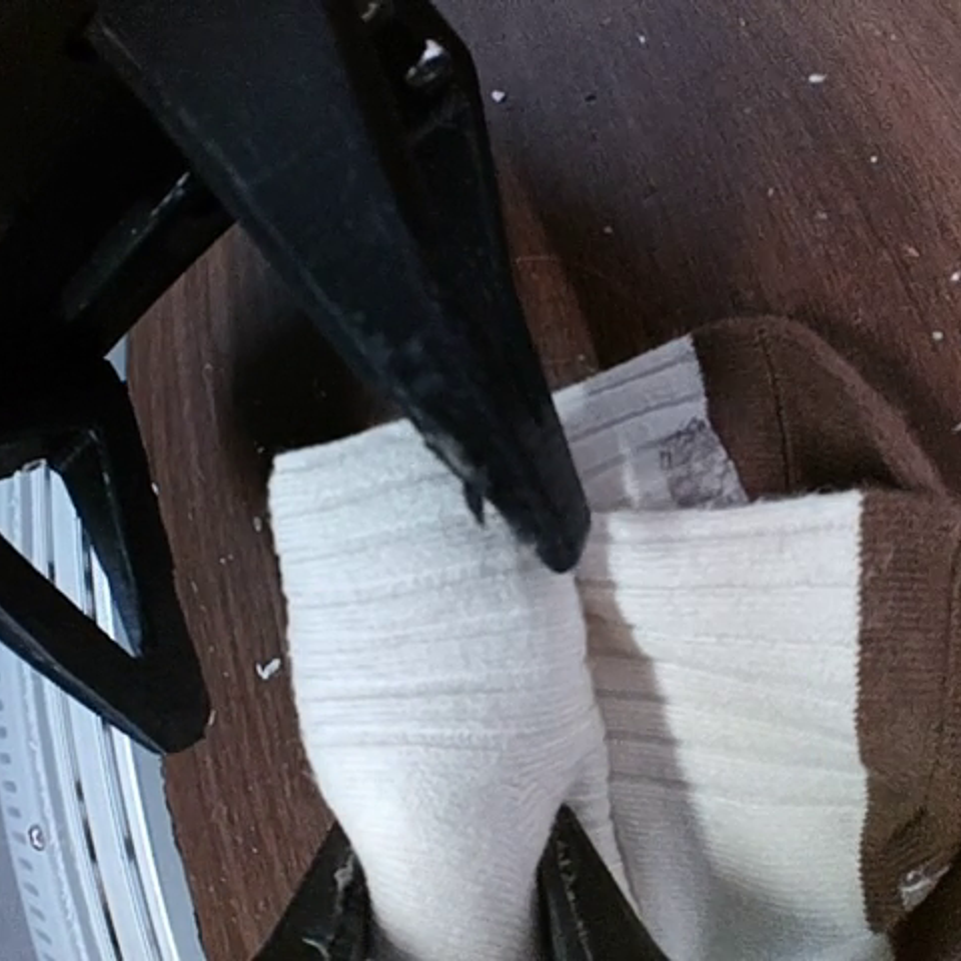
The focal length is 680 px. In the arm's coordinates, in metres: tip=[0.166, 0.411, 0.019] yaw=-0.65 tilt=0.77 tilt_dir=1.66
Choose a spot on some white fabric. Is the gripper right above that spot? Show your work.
White fabric: pixel (419, 661)
Spot straight below the gripper: (505, 813)
Offset right in the image ≈ 0.007 m, after correcting for the viewing angle (in raw pixels, the point is left of the landing spot)
Offset up in the image ≈ 0.030 m
Image right, in the arm's axes = (cos(yaw), sin(yaw)) = (cos(-0.65), sin(-0.65)) = (0.796, -0.605)
Image up, in the arm's axes = (-sin(yaw), cos(yaw)) = (0.605, 0.796)
Move = offset right · image right + offset up · image up = 0.007 · (0.796, -0.605) + 0.030 · (0.605, 0.796) = (0.024, 0.020) m
Goal = tip + move = (0.166, 0.411) + (0.024, 0.020) = (0.190, 0.431) m
Distance to move = √(0.024² + 0.020²) = 0.031 m
Lined up (within 0.02 m)? 0.031 ≥ 0.02, so no
